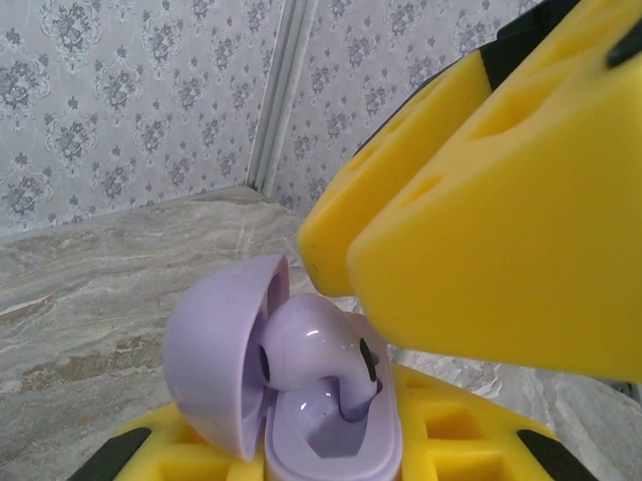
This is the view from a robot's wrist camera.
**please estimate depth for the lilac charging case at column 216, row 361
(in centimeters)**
~5.3 cm

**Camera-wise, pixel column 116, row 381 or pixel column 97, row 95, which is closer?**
pixel column 116, row 381

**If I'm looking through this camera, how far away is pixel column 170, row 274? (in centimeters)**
~47.1 cm

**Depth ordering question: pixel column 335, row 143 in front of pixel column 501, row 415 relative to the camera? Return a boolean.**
false

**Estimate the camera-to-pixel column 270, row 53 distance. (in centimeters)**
~71.4 cm

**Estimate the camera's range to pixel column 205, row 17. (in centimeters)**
~56.4 cm

